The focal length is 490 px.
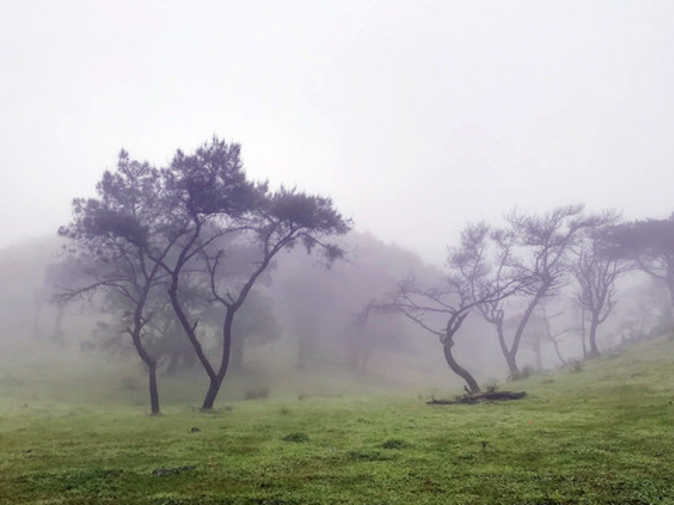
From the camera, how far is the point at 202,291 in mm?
45015

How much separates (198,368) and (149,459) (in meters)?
37.9

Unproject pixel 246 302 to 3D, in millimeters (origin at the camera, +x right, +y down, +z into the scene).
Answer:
(-9904, 5407, 52306)

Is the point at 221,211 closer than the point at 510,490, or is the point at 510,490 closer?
the point at 510,490

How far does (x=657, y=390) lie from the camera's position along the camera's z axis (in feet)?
61.2

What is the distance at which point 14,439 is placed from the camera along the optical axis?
592 inches

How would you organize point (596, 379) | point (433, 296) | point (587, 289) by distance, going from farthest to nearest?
point (587, 289)
point (433, 296)
point (596, 379)

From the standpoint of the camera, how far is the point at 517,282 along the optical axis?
3975 centimetres

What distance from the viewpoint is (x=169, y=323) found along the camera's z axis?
43.4 metres

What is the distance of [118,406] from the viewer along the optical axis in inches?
1259

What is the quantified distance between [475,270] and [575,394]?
86.9 ft

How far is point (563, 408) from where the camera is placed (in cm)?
1691

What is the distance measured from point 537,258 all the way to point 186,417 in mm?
36690

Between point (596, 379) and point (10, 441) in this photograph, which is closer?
point (10, 441)

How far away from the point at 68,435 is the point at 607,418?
16.6 m

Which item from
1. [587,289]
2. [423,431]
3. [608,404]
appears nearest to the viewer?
[423,431]

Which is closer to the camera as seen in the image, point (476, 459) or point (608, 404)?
point (476, 459)

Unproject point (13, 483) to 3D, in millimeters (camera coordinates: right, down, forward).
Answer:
(-6440, 4591, 9316)

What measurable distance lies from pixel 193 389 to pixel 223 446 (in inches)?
1164

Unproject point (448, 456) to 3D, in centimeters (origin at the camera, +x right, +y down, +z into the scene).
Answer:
(230, 425, 1027)

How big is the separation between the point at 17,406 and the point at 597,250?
5507 cm

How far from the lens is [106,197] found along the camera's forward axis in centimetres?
3075

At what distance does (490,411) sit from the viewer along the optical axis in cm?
1778
